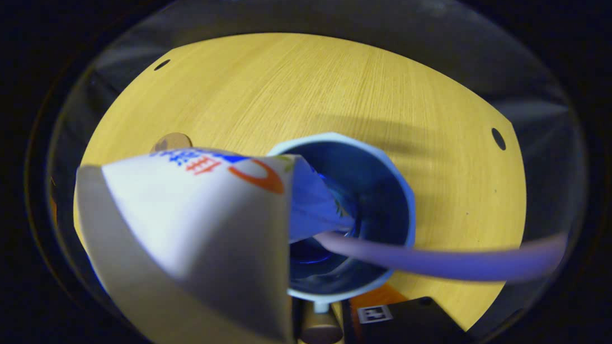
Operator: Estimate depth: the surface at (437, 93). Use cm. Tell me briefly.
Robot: In this image, the depth of the surface at (437, 93) is roughly 22.6cm.
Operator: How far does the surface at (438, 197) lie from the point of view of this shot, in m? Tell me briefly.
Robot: The camera is separated from the surface at (438, 197) by 0.166m.
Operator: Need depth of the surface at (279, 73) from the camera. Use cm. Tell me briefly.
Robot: The distance from the camera to the surface at (279, 73) is 22.6cm.
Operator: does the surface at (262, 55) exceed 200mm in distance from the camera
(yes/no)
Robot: Yes.
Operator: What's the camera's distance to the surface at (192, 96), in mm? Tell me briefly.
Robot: The range from the camera to the surface at (192, 96) is 216mm.
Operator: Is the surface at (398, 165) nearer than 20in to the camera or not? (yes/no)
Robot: Yes.
